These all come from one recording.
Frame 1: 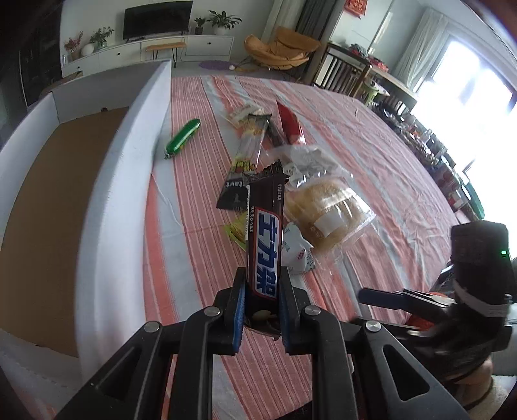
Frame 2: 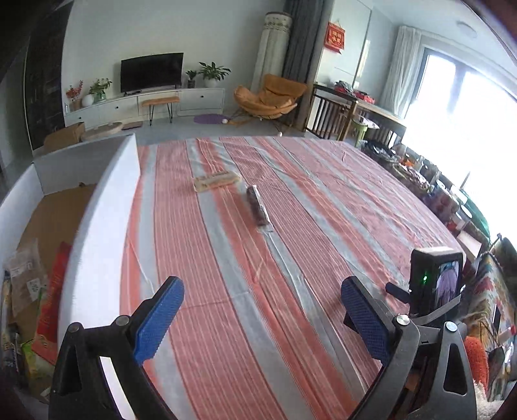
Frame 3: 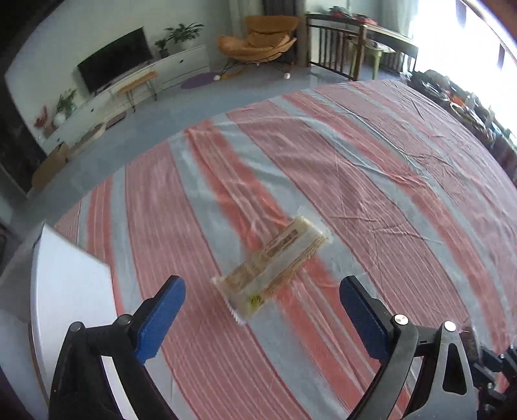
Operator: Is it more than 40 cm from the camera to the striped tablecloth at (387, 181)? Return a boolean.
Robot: false
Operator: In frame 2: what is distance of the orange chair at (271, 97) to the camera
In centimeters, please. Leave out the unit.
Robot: 200.3
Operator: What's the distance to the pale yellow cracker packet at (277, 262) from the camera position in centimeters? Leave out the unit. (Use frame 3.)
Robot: 14.0
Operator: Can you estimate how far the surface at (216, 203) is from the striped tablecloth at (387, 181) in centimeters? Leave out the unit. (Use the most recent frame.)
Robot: 18.9
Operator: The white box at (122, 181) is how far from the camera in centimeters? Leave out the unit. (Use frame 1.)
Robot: 12.8
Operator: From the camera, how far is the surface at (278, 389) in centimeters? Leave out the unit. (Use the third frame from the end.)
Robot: 14.6
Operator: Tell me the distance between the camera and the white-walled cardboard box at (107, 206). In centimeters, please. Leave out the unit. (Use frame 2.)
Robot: 17.7
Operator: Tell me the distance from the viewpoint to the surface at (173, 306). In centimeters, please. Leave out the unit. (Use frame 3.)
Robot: 9.1
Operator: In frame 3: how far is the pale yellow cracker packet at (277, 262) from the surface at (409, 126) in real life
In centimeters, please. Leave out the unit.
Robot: 33.6
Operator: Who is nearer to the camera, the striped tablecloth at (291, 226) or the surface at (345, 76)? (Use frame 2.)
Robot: striped tablecloth at (291, 226)
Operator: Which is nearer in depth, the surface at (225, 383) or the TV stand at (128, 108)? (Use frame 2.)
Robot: surface at (225, 383)
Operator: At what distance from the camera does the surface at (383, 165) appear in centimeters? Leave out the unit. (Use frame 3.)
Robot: 20.2
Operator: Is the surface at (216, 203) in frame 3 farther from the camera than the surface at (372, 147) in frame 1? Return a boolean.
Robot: false
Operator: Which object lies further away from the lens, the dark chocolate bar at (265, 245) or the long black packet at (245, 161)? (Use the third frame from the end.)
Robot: long black packet
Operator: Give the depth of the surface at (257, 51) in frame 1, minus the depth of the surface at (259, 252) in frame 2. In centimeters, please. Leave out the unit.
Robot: 115.5
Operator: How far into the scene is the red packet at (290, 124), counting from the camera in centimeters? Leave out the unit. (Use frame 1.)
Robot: 34.3
